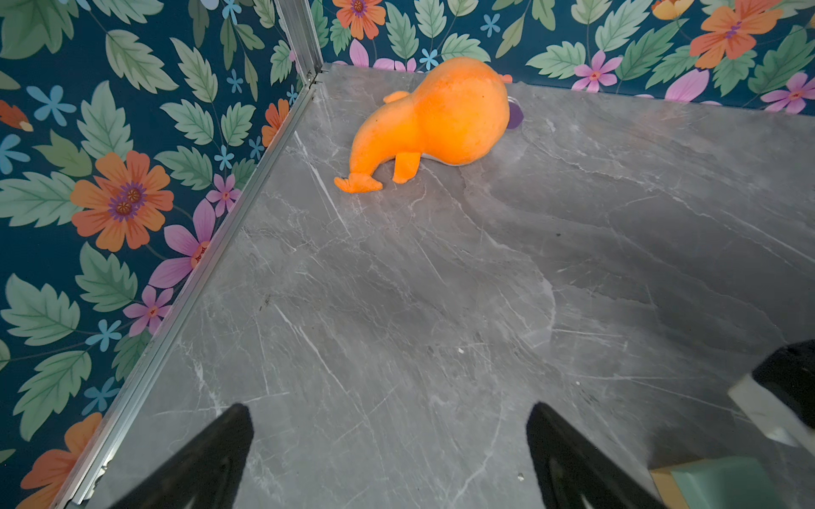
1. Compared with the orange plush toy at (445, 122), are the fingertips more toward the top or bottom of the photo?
bottom
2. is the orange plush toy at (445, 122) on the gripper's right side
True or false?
true
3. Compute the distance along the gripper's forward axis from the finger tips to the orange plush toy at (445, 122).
around 28.7 centimeters
